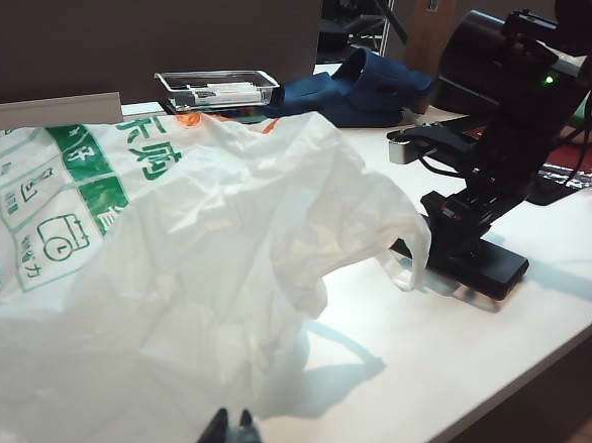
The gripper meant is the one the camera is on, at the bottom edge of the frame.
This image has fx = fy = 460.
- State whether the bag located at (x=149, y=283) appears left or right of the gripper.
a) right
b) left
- b
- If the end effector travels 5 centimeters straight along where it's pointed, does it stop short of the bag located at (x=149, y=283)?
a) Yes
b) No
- a
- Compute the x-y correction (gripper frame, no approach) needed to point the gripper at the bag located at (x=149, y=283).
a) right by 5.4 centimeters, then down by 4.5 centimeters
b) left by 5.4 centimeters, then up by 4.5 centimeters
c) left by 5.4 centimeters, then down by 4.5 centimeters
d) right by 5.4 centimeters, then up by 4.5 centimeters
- c
